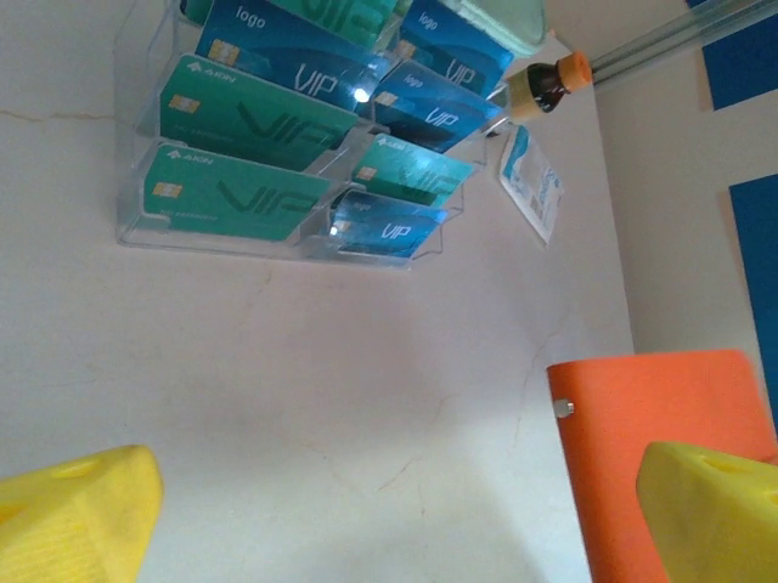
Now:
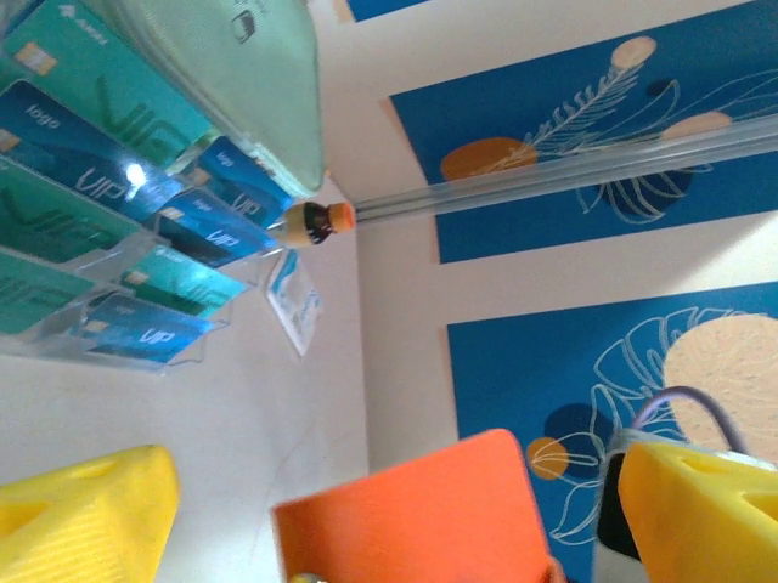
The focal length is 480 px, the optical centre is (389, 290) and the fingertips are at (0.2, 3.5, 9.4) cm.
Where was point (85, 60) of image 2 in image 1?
out of view
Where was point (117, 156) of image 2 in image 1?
[323, 44]
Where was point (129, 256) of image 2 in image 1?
[355, 152]
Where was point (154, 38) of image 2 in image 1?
out of view
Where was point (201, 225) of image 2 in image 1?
[417, 106]
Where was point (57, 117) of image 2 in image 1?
[262, 14]
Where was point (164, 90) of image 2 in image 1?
out of view
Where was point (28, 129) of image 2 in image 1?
[242, 35]
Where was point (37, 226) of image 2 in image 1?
[274, 135]
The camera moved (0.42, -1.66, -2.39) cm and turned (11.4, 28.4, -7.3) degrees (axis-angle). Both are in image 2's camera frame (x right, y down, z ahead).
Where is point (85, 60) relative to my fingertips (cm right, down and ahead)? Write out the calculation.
Match in image 1: out of view, so can't triangulate
Estimated depth: about 18.8 cm
Right of the camera: about -12.1 cm
Down from the camera: about -9.2 cm
Offset = (right, down, depth) - fingertips = (-12.1, -9.2, 18.8) - (0.2, 3.5, 9.4) = (-12.3, -12.7, 9.4) cm
Would the fingertips close on that exact spot? no
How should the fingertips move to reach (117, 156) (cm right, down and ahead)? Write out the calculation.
Match in image 1: (323, 44)
Lens distortion: small
With the camera's turn undone = (323, 44) rotated by (-11.4, -28.4, 7.3) degrees = (91, 98)
Disparity in y = 98 - 156 = -58 px
Pixels from centre = 98 - 290 = -192 px
Depth = (focal length * move down - pixels from centre * move ahead) / disparity = (480 * (-1.66) - (-192) * (-2.39)) / (-58) = (-796.8 - 458.88) / (-58) = -1255.68 / (-58) = 21.6 cm
Right of the camera: about -12.4 cm
Down from the camera: about -6.2 cm
Offset = (right, down, depth) - fingertips = (-12.4, -6.2, 21.6) - (0.2, 3.5, 9.4) = (-12.6, -9.7, 12.2) cm
Would the fingertips close on that exact spot? no
